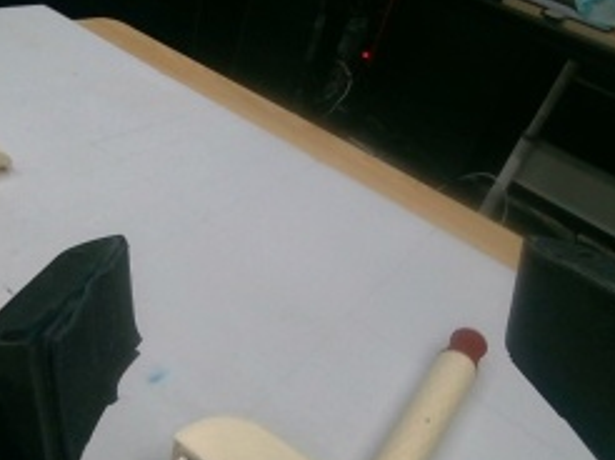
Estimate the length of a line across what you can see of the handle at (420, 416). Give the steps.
Physical span ≈ 2.2 cm
Endpoints: (405, 407), (446, 431)
Apparent span = sqrt((446 - 405)^2 + (431 - 407)^2) = 48 px
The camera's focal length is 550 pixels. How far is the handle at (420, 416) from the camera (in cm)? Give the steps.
Distance = focal length * physical span / apparent span = 550 * 2.2 / 48 = 25.2 cm
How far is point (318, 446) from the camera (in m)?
0.260
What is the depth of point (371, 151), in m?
2.152
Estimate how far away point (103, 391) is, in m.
0.083
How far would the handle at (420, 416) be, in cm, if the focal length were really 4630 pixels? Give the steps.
Distance = focal length * physical span / apparent span = 4630 * 2.2 / 48 = 212.2 cm
